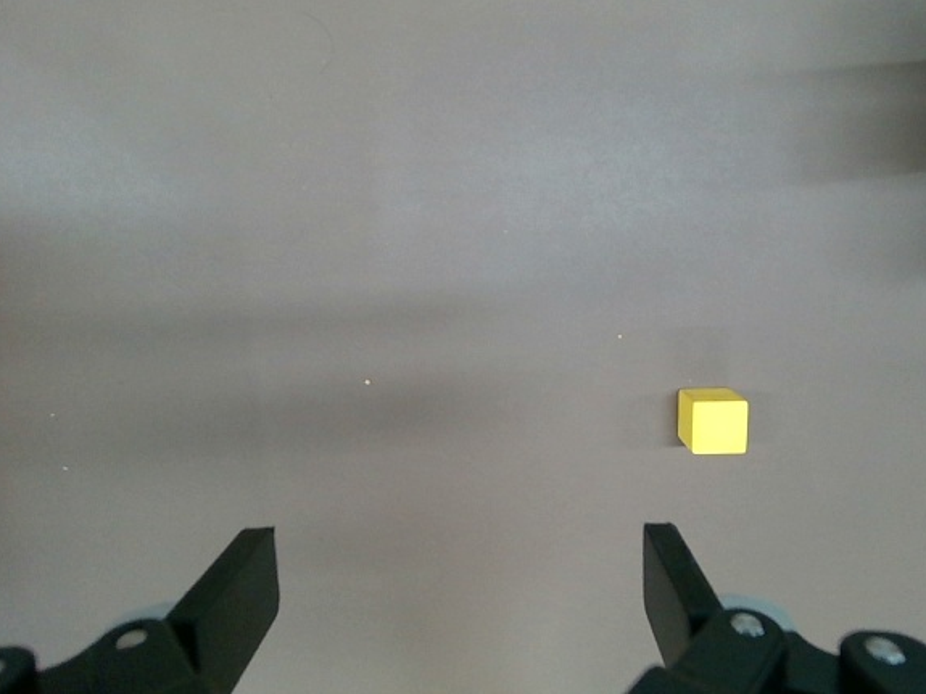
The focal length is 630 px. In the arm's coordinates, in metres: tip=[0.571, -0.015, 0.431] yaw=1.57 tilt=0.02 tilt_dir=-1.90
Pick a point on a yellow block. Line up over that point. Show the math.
Yellow block: pixel (714, 413)
Where the gripper would land: (496, 323)
Offset right in the picture ≈ 0.196 m
Offset up in the picture ≈ -0.078 m
Picture right, in the arm's axes = (cos(yaw), sin(yaw)) = (cos(1.57), sin(1.57)) = (0.001, 1.000)
Picture up, in the arm's axes = (-sin(yaw), cos(yaw)) = (-1.000, 0.001)
Move = offset right × picture right + offset up × picture up = 0.196 × (0.001, 1.000) + (-0.078) × (-1.000, 0.001) = (0.078, 0.196) m
Target = tip + move = (0.571, -0.015) + (0.078, 0.196) = (0.649, 0.181) m
Distance to move = √(0.078² + 0.196²) = 0.211 m
Lined up to begin with (within 0.02 m)? 0.211 ≥ 0.02, so no
